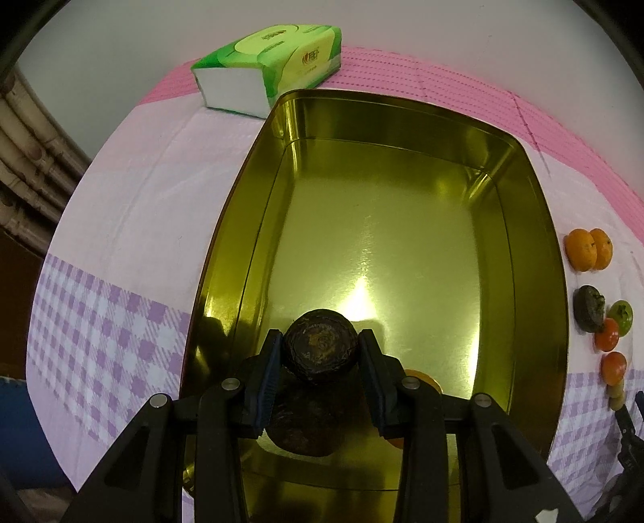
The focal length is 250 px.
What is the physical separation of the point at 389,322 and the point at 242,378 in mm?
84

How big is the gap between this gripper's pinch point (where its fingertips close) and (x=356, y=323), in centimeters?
2.1

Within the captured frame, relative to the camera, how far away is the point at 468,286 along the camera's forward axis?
0.136 meters

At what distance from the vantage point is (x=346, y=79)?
21.5 centimetres

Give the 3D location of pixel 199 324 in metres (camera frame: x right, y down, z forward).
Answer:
(-0.049, 0.020, 0.091)

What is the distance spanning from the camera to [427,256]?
0.468 feet

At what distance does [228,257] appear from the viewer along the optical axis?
11.0cm

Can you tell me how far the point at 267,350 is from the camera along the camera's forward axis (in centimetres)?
9.5

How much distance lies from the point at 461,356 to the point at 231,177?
7.78 inches

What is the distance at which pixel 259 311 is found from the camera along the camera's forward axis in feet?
0.444

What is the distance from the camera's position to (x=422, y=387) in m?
0.072

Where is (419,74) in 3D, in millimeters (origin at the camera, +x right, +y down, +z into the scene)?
(126, -254, 220)

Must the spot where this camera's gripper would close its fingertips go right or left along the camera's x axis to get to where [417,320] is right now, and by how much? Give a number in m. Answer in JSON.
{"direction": "right", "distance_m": 0.055}

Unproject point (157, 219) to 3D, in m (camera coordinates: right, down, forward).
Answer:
(-0.127, -0.042, 0.160)

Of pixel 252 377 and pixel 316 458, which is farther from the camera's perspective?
pixel 316 458

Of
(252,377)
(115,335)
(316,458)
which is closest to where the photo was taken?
(252,377)

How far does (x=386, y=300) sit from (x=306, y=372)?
0.061 meters

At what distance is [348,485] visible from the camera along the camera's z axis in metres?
0.101

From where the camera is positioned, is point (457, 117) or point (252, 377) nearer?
point (252, 377)

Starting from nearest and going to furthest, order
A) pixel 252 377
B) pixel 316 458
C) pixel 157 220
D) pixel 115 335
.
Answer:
pixel 252 377 → pixel 316 458 → pixel 115 335 → pixel 157 220

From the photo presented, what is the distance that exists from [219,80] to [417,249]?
0.730ft

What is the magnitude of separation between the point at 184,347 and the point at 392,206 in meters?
0.160

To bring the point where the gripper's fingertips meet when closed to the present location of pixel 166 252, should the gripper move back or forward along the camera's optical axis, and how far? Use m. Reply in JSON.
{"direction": "forward", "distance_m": 0.019}

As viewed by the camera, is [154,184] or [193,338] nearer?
[193,338]

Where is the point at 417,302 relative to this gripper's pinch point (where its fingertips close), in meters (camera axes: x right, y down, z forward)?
(0.056, -0.019, 0.004)

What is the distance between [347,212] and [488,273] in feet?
0.340

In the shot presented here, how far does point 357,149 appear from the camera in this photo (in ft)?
0.558
